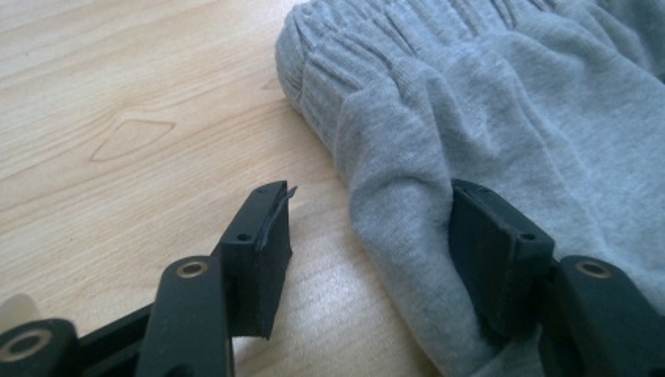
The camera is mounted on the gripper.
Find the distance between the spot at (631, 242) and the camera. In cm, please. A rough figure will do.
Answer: 9 centimetres
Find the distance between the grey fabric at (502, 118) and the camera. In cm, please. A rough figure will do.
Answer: 10 centimetres
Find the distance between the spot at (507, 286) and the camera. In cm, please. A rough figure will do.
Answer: 7 centimetres
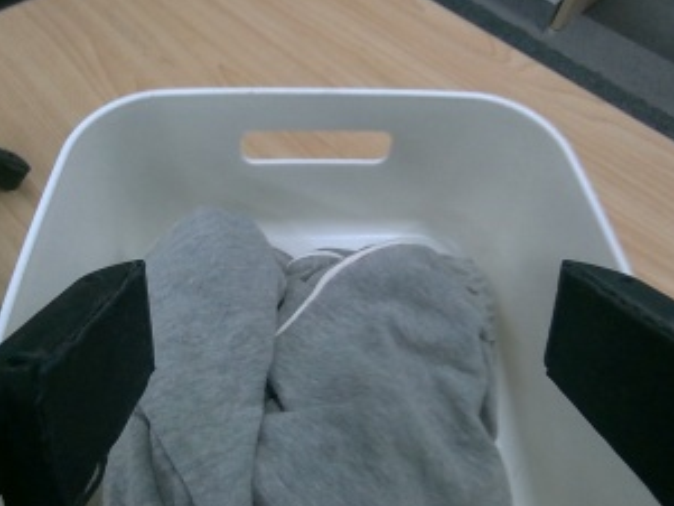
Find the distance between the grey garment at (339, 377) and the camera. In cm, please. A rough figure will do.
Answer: 17 centimetres
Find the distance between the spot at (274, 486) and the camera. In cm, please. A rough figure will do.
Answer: 14 centimetres
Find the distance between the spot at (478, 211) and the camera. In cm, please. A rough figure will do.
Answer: 26 centimetres
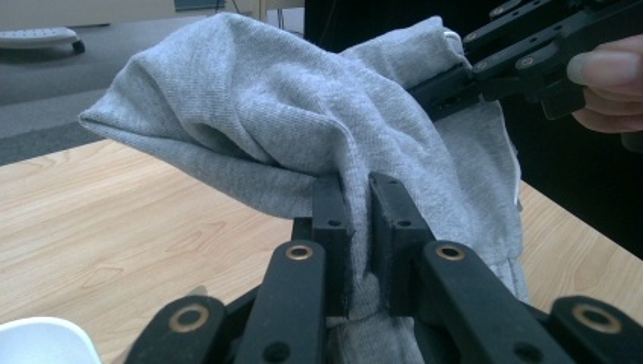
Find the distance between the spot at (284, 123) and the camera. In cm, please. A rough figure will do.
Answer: 10 centimetres
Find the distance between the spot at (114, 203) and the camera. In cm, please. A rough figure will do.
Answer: 34 centimetres
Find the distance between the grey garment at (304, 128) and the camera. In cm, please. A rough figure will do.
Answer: 10 centimetres
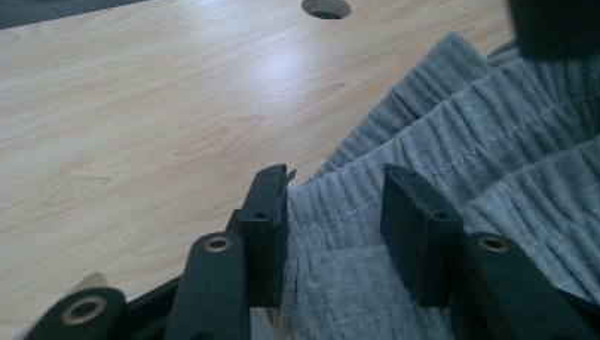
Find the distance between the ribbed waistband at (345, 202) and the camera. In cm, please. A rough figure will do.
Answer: 13 centimetres
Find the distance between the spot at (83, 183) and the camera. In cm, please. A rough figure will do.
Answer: 18 centimetres
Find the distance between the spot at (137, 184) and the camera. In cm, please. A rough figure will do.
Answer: 18 centimetres
